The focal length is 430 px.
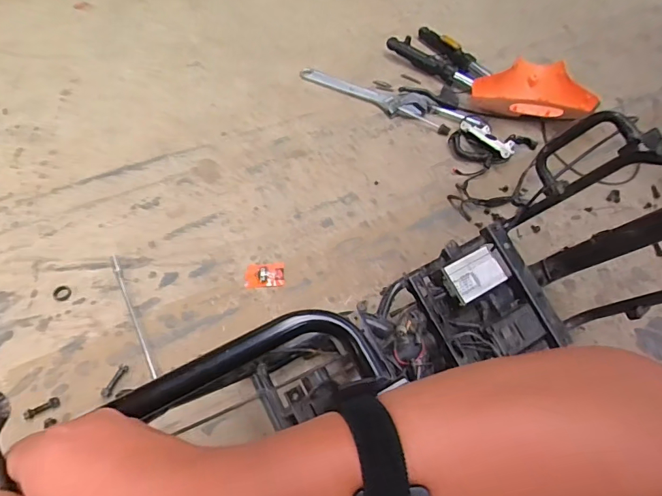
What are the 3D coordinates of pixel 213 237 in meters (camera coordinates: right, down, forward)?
(-0.241, -0.022, 0.883)

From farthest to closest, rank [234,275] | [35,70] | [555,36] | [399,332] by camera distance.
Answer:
[555,36], [35,70], [234,275], [399,332]

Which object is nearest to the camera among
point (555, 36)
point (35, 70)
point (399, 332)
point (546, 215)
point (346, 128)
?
point (399, 332)

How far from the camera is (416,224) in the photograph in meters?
0.921

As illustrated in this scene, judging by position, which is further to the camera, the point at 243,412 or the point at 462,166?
the point at 462,166

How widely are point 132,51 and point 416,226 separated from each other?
0.963 m

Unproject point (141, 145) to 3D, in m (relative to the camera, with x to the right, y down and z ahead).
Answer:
(-0.451, -0.245, 1.026)

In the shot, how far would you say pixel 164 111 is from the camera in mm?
1089

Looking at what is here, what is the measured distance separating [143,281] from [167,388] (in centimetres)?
60.1

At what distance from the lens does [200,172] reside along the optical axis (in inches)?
38.75

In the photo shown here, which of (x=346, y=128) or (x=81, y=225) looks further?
(x=346, y=128)

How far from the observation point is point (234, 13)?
132.2 centimetres

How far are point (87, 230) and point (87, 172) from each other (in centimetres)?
16.1

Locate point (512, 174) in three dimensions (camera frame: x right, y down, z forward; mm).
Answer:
(419, -169, 994)

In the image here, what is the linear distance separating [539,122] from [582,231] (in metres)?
0.338

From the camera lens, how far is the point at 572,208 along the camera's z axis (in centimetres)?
97.6

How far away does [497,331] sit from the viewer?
708 mm

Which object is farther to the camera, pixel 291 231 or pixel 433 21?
pixel 433 21

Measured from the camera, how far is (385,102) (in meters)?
1.096

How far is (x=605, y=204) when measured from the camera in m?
0.977

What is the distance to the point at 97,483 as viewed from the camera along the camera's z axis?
19.2 cm

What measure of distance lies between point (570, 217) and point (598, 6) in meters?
0.874

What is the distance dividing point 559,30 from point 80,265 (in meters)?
1.514
